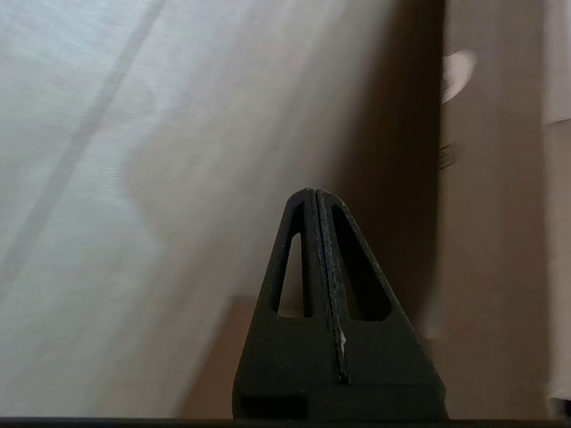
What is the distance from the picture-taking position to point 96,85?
0.502 feet

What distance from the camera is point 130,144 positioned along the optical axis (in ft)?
0.554

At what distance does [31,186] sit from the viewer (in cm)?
14.6

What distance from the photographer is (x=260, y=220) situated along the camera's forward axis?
24.0 cm

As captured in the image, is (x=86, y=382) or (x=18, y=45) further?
(x=86, y=382)

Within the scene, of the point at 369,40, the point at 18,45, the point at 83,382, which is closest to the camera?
the point at 18,45

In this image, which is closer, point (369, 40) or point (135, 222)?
point (135, 222)

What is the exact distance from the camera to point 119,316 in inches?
7.43

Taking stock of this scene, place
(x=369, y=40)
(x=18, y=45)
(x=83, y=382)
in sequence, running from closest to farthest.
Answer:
(x=18, y=45) < (x=83, y=382) < (x=369, y=40)

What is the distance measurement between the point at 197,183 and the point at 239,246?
0.054m

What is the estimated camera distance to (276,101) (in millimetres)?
220

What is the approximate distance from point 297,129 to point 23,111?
0.474ft

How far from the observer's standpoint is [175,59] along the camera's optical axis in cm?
17.3

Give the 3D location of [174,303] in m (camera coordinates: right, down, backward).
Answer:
(-0.062, 0.050, -0.211)

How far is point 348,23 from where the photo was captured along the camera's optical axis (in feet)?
0.798

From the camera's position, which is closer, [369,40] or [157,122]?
[157,122]

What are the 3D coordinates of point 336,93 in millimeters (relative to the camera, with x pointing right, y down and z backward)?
(33, -79, -254)

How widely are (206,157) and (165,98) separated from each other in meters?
0.036

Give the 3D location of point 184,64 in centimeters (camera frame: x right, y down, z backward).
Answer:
(-4.7, -6.9, -17.6)

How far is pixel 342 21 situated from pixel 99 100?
0.514 feet

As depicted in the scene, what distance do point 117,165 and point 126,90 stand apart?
0.106 ft

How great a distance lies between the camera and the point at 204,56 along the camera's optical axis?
0.182m

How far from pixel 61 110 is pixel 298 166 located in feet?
0.458
